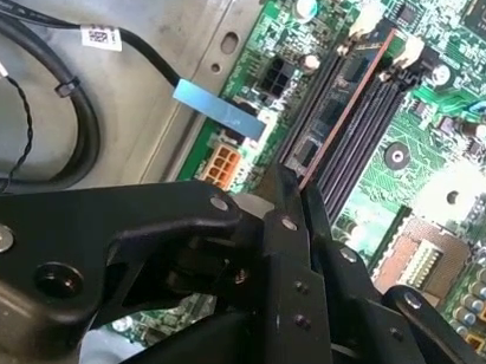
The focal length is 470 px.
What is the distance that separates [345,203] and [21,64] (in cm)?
14.2

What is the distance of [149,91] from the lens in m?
0.199

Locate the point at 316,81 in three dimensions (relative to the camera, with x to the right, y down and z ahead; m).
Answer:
(0.029, -0.040, 0.187)

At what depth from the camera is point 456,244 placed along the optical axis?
0.211 m

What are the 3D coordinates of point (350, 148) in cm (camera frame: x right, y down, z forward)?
(4.5, -1.4, 19.4)

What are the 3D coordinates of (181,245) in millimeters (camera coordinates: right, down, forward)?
(-14, 14, 104)

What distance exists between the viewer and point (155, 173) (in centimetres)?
20.2

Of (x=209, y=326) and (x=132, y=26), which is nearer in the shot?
(x=209, y=326)

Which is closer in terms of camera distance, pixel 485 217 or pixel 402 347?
pixel 402 347

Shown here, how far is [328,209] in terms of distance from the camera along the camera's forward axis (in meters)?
0.195

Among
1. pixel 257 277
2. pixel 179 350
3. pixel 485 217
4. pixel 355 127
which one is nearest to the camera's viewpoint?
pixel 179 350

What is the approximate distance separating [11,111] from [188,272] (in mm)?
126

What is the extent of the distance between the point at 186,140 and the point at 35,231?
0.417ft

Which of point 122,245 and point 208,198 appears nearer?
point 122,245

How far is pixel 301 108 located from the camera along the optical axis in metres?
0.189

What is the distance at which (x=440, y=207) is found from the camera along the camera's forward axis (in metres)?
0.209

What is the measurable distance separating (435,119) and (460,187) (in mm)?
34

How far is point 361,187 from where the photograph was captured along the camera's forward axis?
0.664ft

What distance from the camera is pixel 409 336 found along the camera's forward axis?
9.0 centimetres

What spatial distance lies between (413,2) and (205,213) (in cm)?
14.2

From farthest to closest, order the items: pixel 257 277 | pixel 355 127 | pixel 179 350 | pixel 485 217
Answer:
pixel 485 217 > pixel 355 127 > pixel 257 277 > pixel 179 350

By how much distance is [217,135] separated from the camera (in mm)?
190
